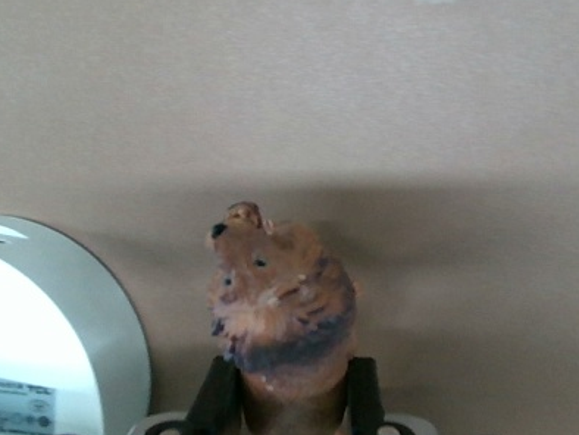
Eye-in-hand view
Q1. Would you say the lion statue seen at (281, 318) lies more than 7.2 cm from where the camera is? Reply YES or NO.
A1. YES

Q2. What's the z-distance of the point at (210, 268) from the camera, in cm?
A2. 20.7 cm

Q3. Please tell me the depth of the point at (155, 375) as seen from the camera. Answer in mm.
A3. 217 mm

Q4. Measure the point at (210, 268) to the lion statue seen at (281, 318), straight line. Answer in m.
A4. 0.088 m

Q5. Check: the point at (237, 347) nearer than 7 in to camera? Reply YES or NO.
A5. YES

